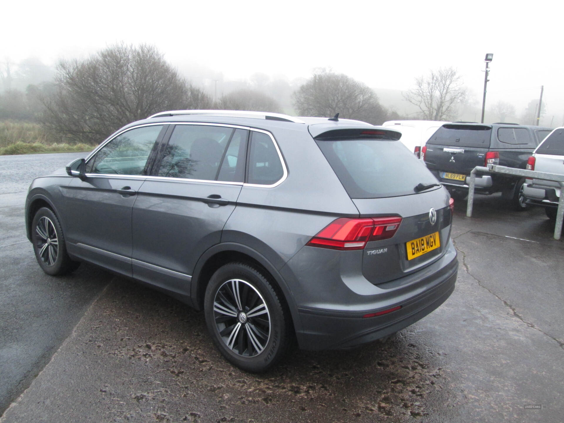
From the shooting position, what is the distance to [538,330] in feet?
12.1

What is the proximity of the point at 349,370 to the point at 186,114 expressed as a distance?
8.00ft

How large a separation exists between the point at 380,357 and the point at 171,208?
1932 mm

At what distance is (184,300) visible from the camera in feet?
10.9

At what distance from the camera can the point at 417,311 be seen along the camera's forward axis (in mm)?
2781

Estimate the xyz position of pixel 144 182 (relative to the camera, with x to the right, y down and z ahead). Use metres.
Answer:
(-1.13, -0.24, 3.56)

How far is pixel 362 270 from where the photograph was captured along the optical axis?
2516 mm

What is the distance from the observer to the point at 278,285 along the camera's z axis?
2713mm

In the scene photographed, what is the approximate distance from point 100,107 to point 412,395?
38.1 metres

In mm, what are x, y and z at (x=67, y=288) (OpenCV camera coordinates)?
(-2179, 780, 4395)

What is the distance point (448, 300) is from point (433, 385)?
1611 mm

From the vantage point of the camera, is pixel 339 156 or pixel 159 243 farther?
pixel 159 243

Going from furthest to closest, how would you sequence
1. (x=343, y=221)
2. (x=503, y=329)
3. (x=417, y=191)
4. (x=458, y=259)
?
(x=458, y=259), (x=503, y=329), (x=417, y=191), (x=343, y=221)

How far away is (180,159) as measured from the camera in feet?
11.3

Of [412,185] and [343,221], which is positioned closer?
[343,221]

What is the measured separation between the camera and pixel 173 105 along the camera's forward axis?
39.8 meters

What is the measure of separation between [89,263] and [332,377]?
2.55 metres

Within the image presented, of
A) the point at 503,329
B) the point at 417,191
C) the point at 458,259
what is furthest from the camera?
the point at 458,259

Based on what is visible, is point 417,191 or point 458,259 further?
point 458,259

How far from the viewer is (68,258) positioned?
450cm

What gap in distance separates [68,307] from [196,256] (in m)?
1.67

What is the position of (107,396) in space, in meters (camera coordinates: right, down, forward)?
(-1.07, 1.14, 2.66)

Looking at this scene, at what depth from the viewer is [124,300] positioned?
4133 millimetres
